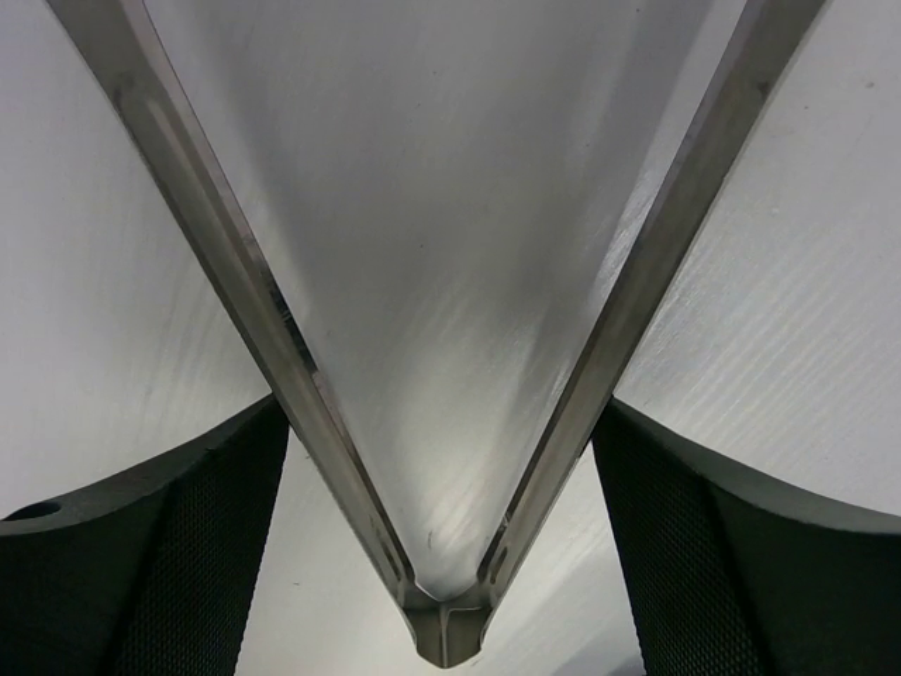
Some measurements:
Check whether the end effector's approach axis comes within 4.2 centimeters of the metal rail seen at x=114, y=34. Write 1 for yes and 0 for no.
0

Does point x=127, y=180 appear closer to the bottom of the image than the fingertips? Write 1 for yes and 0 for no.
0

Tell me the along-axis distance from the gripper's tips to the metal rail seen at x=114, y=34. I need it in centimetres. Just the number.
3.3

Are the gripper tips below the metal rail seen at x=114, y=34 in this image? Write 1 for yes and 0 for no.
1

